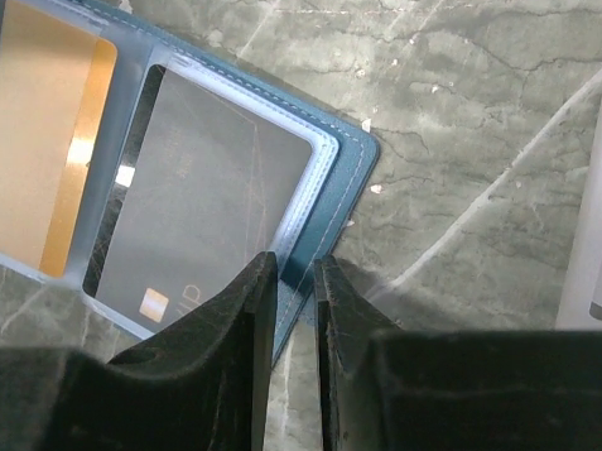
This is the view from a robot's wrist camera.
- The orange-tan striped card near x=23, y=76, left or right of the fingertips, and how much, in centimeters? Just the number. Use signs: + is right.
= -8.8
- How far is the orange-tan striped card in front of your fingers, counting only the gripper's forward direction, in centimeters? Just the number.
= 4.6
